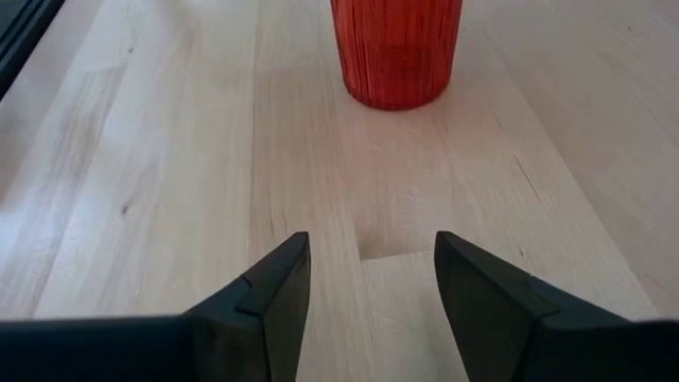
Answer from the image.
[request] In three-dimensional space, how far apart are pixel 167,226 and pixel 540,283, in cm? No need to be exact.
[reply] approximately 15 centimeters
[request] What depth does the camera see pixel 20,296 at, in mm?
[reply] approximately 153 millimeters
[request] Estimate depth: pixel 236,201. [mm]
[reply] approximately 164 millimeters
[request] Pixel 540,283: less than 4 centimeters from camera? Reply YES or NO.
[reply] NO
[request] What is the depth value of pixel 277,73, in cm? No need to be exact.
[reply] approximately 21 centimeters
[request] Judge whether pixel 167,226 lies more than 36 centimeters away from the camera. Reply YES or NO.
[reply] NO
